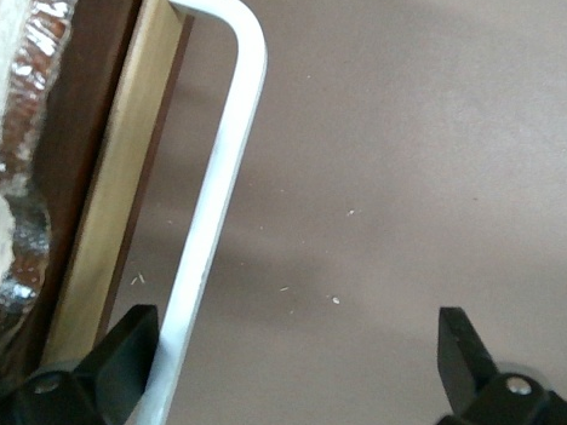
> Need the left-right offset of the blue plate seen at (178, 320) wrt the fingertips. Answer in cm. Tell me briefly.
I don't see the blue plate anywhere in the frame.
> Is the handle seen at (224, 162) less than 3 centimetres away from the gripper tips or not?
No
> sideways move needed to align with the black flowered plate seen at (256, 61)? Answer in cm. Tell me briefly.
The camera can't see the black flowered plate from here.
